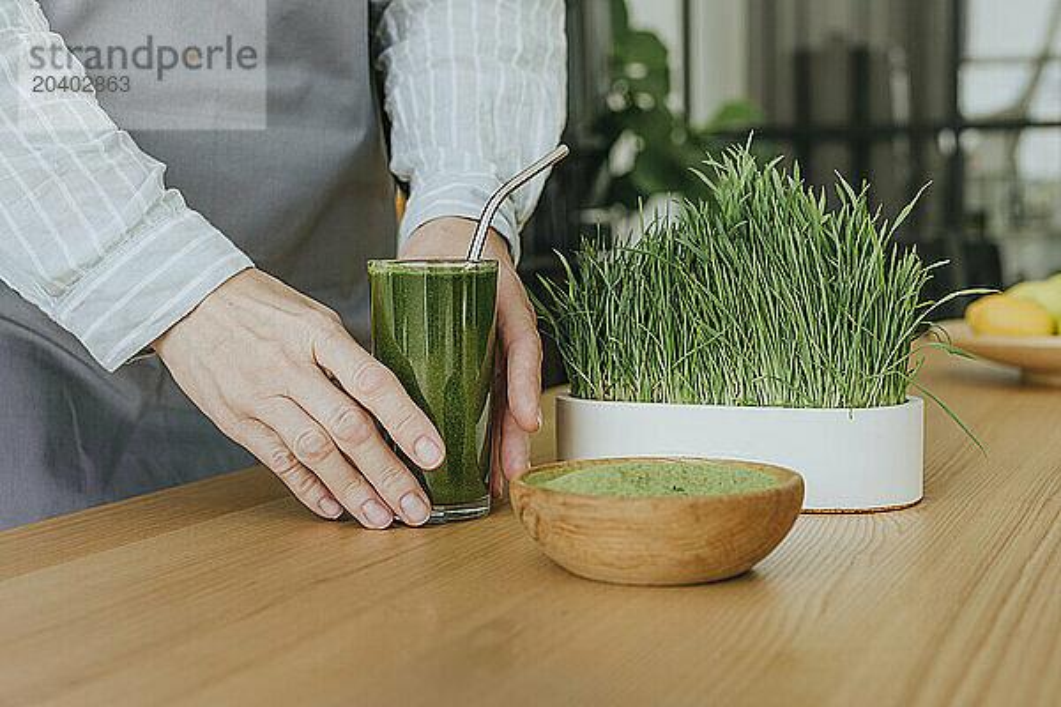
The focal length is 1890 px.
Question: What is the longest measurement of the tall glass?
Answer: Around 14 centimetres

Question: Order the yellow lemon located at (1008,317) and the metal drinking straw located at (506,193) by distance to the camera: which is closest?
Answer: The metal drinking straw

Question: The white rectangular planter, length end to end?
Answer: Around 20 centimetres

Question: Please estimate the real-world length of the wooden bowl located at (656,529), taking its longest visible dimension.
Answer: Around 13 centimetres

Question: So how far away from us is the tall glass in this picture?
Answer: Around 102 centimetres

